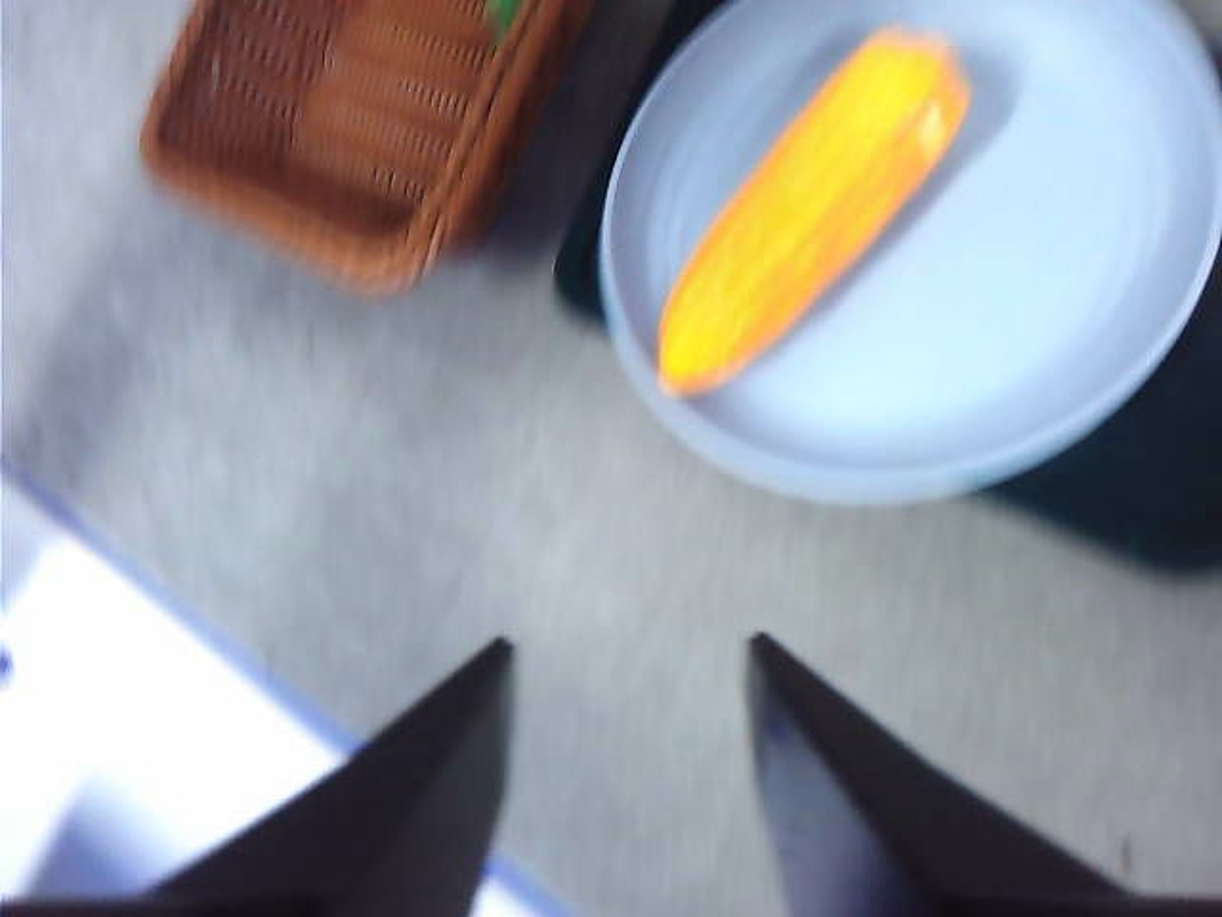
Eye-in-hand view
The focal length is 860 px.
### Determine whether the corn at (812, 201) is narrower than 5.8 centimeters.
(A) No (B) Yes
B

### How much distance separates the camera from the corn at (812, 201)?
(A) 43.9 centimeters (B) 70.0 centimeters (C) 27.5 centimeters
C

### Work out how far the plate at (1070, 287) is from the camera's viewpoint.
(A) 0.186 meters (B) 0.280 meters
B

